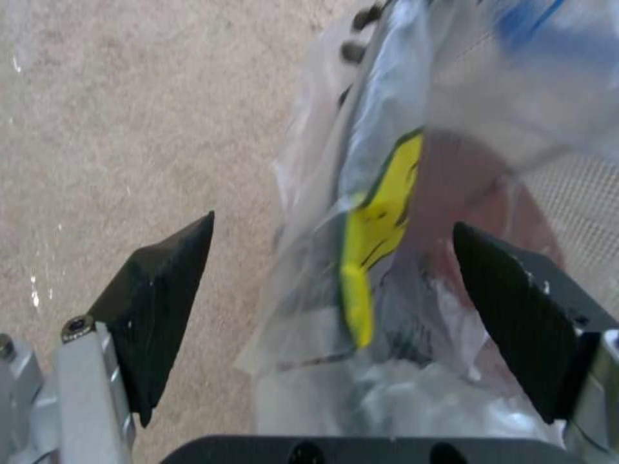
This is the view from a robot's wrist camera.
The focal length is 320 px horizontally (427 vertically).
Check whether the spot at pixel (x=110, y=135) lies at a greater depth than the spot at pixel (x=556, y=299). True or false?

True

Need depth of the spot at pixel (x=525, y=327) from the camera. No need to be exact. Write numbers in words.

Ten centimetres

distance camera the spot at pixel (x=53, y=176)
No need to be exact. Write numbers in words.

Twenty-nine centimetres

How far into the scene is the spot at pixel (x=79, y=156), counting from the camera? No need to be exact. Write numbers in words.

Thirty centimetres

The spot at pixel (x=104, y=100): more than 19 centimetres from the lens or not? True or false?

True

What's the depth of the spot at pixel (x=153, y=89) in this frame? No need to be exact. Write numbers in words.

Thirty-three centimetres

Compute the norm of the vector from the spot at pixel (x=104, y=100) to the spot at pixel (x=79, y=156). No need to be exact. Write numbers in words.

Five centimetres

